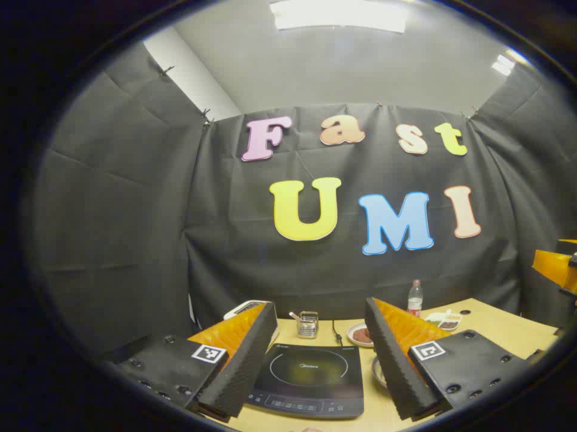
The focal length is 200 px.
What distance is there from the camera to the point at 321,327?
73.4cm

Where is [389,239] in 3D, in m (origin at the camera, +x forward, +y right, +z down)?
(0.810, 0.476, 0.124)

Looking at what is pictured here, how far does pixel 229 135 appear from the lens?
3.673ft

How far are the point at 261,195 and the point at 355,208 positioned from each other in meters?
0.477

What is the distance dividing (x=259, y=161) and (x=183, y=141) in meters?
0.568

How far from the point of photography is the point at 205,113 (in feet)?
4.008

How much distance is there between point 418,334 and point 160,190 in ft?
3.688

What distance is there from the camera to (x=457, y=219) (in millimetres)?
714

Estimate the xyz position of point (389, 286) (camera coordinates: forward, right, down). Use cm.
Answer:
(76.6, 47.0, 38.6)

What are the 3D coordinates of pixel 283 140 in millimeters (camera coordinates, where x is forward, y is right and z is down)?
(1032, -41, -493)

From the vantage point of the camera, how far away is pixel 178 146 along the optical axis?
989 millimetres

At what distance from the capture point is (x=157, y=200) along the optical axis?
0.832 meters

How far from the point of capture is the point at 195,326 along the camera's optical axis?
2.678 feet

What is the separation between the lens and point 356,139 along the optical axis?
0.958 m

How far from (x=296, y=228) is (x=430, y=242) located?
2.222 feet

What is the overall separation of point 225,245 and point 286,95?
2.157m

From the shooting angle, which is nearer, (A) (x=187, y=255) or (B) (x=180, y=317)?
(B) (x=180, y=317)

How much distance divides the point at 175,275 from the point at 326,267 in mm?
779

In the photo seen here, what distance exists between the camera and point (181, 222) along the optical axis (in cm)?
96.4

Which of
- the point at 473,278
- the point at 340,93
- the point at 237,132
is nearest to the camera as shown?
the point at 473,278

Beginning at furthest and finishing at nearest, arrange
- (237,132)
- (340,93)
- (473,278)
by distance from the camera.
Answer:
(340,93), (237,132), (473,278)

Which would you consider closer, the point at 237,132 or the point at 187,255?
the point at 187,255

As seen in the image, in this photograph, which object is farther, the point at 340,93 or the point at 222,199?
the point at 340,93
